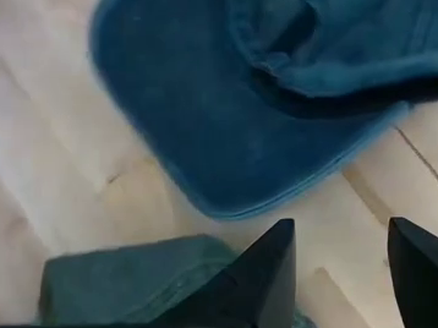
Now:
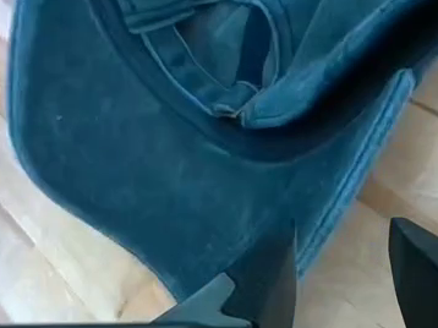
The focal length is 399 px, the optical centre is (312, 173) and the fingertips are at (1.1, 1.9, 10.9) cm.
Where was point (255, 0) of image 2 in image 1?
[312, 3]
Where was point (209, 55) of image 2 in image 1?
[258, 19]
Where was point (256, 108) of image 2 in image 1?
[294, 78]
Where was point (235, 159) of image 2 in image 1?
[259, 101]
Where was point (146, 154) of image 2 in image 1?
[188, 72]
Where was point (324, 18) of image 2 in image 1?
[352, 41]
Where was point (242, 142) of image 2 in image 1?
[270, 93]
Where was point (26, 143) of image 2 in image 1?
[101, 26]
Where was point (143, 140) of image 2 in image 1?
[190, 60]
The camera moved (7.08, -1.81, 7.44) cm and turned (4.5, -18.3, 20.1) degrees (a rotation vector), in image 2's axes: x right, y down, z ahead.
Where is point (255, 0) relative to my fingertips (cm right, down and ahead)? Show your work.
Same point in image 1: (312, 3)
Lens distortion: small
Without the rotation = (312, 3) rotated by (-4.5, 18.3, -20.1) degrees = (385, 22)
Shift in x = 385 − 255 = 130 px
Pixels from centre = 385 − 312 = 73 px
Depth = (focal length × move right − pixels from centre × move ahead) ÷ shift = (399 × 7.08 − 73 × 7.44) ÷ 130 = (2824.92 − 543.12) ÷ 130 = 2281.8 ÷ 130 = 17.6 cm
Right of the camera = (x − centre x) × depth ÷ focal length = (255 − 312) × 17.6 ÷ 399 = -2.5 cm
Down from the camera = (y − centre y) × depth ÷ focal length = (0 − 173) × 17.6 ÷ 399 = -7.6 cm
Offset = (right, down, depth) − fingertips = (-2.5, -7.6, 17.6) − (1.1, 1.9, 10.9) = (-3.6, -9.5, 6.7) cm
If I closed now, would that point be between the fingertips? no
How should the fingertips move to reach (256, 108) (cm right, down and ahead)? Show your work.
Same point in image 1: (294, 78)
Lens distortion: small
Without the rotation = (294, 78) rotated by (-4.5, 18.3, -20.1) degrees = (394, 98)
Shift in x = 394 − 256 = 138 px
Pixels from centre = 394 − 312 = 82 px
Depth = (focal length × move right − pixels from centre × move ahead) ÷ shift = (399 × 7.08 − 82 × 7.44) ÷ 138 = (2824.92 − 610.08) ÷ 138 = 2214.84 ÷ 138 = 16.0 cm
Right of the camera = (x − centre x) × depth ÷ focal length = (256 − 312) × 16.0 ÷ 399 = -2.2 cm
Down from the camera = (y − centre y) × depth ÷ focal length = (108 − 173) × 16.0 ÷ 399 = -2.6 cm
Offset = (right, down, depth) − fingertips = (-2.2, -2.6, 16.0) − (1.1, 1.9, 10.9) = (-3.3, -4.5, 5.1) cm
If I closed now, would that point be between the fingertips? no
